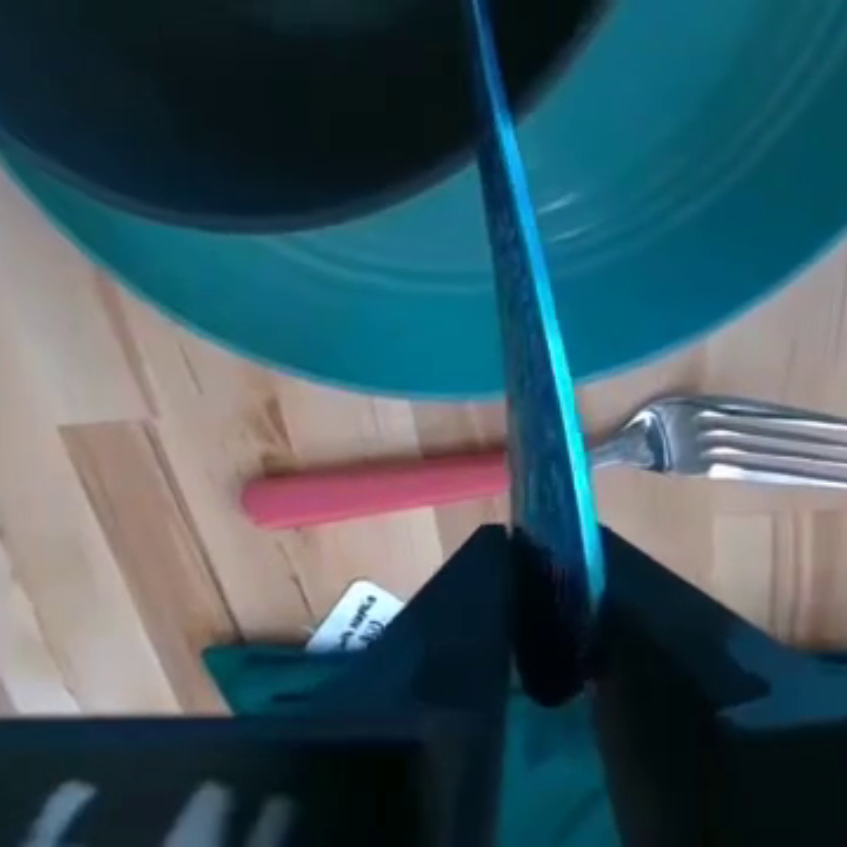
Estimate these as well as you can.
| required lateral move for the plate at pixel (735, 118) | Right. |
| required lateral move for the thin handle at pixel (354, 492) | Left. |
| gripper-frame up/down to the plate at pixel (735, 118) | Up 6.0 cm. |
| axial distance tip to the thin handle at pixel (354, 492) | 13.1 cm. |
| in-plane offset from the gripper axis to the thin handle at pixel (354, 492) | Left 5.0 cm, down 5.4 cm. |
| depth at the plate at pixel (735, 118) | 17.8 cm. |
